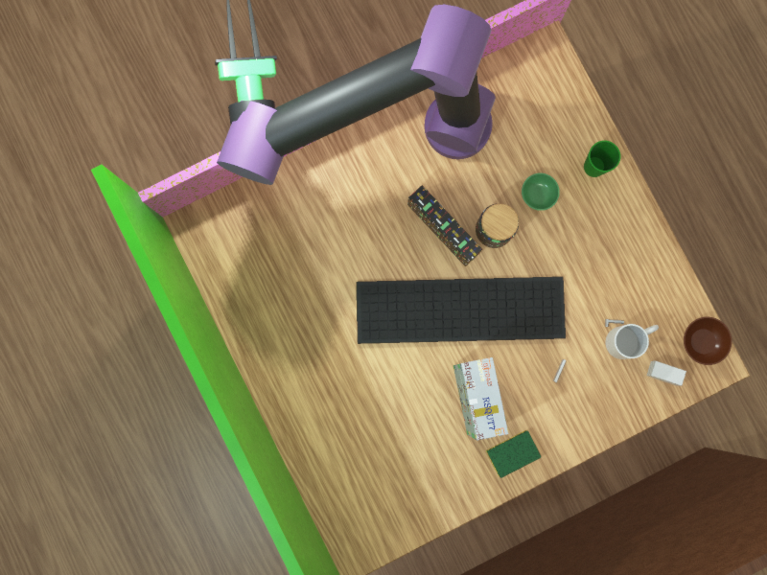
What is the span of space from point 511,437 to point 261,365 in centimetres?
54.1

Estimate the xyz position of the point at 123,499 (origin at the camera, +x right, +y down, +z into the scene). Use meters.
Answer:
(-0.703, 0.574, 2.845)

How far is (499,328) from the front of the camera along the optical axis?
7.182 feet

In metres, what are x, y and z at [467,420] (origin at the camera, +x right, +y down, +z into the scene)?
(0.167, 0.264, 2.096)

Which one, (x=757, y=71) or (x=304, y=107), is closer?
(x=304, y=107)

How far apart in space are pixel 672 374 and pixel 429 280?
53.5 cm

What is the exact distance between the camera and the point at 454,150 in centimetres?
220.5

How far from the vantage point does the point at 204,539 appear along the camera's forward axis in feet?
9.303

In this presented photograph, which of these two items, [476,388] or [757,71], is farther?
[757,71]

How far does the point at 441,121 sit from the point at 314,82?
0.932 m

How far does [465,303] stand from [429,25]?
2.116 ft

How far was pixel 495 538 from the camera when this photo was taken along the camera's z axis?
2.837 meters

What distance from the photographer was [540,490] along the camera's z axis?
9.345ft

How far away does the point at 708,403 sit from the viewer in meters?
2.870

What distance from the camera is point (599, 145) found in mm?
2154

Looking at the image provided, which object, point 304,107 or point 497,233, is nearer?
point 304,107

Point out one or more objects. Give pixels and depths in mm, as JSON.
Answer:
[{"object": "mug", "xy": [628, 341], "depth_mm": 2200}, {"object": "block", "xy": [666, 373], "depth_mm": 2159}]

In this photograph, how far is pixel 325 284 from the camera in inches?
87.17
